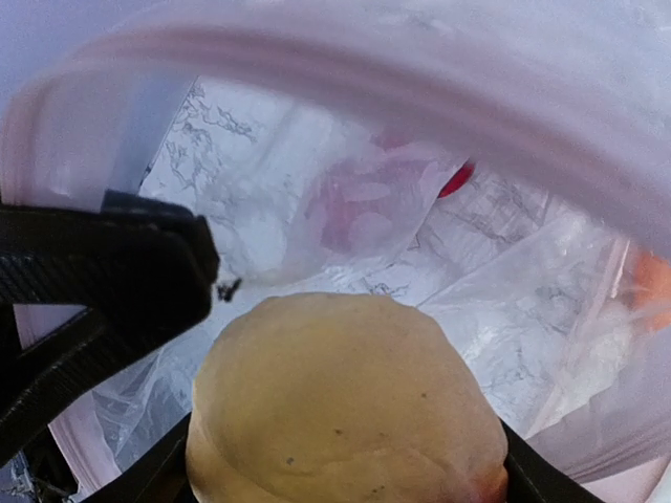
greater camera distance (the point at (167, 368), the point at (515, 247)) = The point at (167, 368)
greater camera distance (the point at (73, 225), the point at (458, 235)) = The point at (458, 235)
greater camera distance (the point at (455, 291), the point at (220, 368)) = The point at (455, 291)
the point at (241, 197) z distance from camera = 16.0 inches
